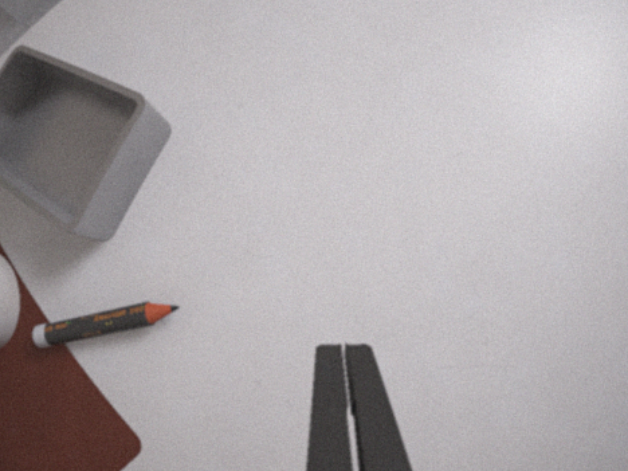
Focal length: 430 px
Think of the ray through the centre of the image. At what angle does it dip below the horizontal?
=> 80°
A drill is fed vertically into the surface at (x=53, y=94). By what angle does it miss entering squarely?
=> 0°
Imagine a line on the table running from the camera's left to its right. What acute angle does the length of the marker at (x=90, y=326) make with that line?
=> 13°
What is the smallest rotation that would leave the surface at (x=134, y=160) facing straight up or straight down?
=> 90°
